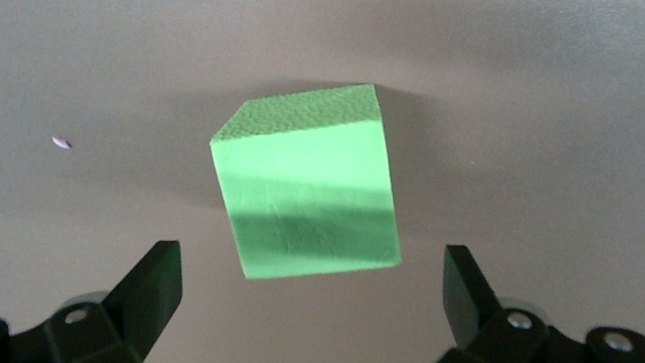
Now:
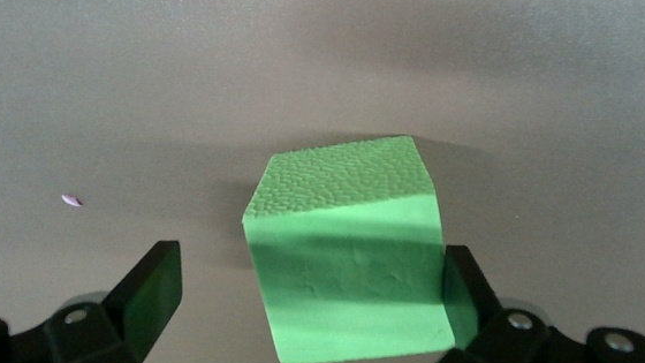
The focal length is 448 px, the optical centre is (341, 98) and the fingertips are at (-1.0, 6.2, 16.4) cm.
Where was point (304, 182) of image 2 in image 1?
[270, 117]
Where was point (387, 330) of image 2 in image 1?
[340, 248]
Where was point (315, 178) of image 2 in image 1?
[279, 113]
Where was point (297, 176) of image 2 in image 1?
[265, 113]
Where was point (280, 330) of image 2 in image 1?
[245, 248]
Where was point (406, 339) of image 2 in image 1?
[357, 257]
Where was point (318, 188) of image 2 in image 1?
[280, 120]
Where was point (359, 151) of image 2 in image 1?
[324, 95]
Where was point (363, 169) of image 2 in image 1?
[323, 107]
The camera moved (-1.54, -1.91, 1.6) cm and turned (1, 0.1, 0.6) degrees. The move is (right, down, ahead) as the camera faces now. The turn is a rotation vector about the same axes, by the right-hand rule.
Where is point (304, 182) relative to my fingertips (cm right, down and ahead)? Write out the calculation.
Match in image 1: (270, 117)
Lens distortion: small
With the camera's turn undone = (270, 117) rotated by (-1, -0.1, -0.6) degrees = (269, 126)
Parallax in y = 126 - 182 = -56 px
Pixels from centre = 126 - 98 = 28 px
Depth = (focal length * move down - pixels from centre * move ahead) / parallax = (448 * (-1.91) - 28 * 1.6) / (-56) = (-855.68 - 44.8) / (-56) = -900.48 / (-56) = 16.1 cm
Right of the camera = (x - centre x) * depth / focal length = (304 - 341) * 16.1 / 448 = -1.3 cm
Down from the camera = (y - centre y) * depth / focal length = (182 - 98) * 16.1 / 448 = 3.0 cm
From the fingertips = (right, down, depth) - fingertips = (-1.3, 3.0, 16.1) - (-1.0, 6.2, 16.4) = (-0.3, -3.2, -0.3) cm
Between the fingers? no
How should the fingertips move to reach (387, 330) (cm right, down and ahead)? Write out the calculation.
Match in image 1: (340, 248)
Lens distortion: small
With the camera's turn undone = (340, 248) rotated by (-1, -0.1, -0.6) degrees = (341, 257)
Parallax in y = 257 - 330 = -73 px
Pixels from centre = 257 - 98 = 159 px
Depth = (focal length * move down - pixels from centre * move ahead) / parallax = (448 * (-1.91) - 159 * 1.6) / (-73) = (-855.68 - 254.4) / (-73) = -1110.08 / (-73) = 15.2 cm
Right of the camera = (x - centre x) * depth / focal length = (387 - 341) * 15.2 / 448 = 1.6 cm
Down from the camera = (y - centre y) * depth / focal length = (330 - 98) * 15.2 / 448 = 7.9 cm
From the fingertips = (right, down, depth) - fingertips = (1.6, 7.9, 15.2) - (-1.0, 6.2, 16.4) = (2.6, 1.7, -1.2) cm
Between the fingers? maybe
